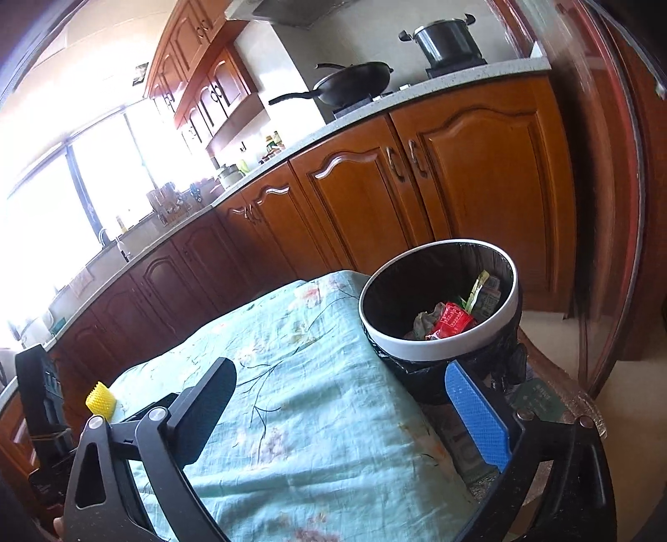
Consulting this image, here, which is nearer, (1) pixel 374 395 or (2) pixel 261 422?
(1) pixel 374 395

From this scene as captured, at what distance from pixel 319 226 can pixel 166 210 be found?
1.343 meters

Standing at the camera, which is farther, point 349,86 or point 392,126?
point 349,86

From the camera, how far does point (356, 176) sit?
0.773 m

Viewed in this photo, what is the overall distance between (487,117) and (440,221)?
0.343m

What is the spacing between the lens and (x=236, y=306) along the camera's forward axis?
5.492 ft

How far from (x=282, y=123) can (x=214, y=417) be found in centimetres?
142.6

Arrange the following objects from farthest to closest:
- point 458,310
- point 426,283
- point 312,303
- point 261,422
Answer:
1. point 312,303
2. point 426,283
3. point 458,310
4. point 261,422

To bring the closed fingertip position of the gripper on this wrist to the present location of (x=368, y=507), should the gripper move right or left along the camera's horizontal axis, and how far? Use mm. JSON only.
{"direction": "right", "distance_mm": 21}

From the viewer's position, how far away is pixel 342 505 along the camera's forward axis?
143 millimetres

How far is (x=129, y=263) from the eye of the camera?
1155mm

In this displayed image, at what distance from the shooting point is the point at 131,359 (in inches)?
45.48

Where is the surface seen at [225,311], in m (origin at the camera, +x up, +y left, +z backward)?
(-0.167, 0.764, -1.621)

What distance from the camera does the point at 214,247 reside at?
154.8cm

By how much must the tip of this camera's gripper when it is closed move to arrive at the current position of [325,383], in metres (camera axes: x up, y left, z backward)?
(-0.067, 0.015, -0.134)

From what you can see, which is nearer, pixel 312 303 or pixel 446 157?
pixel 312 303

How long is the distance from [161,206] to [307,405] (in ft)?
6.370

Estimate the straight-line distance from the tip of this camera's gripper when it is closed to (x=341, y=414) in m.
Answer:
0.124

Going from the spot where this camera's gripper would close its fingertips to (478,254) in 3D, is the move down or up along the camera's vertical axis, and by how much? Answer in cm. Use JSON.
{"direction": "up", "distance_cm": 8.1}

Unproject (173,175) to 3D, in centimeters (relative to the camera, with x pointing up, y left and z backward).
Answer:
(95.8, 142.1, -174.0)

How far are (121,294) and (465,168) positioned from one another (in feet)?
5.715

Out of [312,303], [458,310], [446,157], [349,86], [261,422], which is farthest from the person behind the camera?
[349,86]

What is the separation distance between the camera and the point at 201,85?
1160 mm

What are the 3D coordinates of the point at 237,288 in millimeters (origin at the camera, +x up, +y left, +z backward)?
(-12, 691, -1673)

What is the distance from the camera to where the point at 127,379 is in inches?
20.91

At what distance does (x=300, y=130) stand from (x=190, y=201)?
111.4cm

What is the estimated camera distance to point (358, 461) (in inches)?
6.75
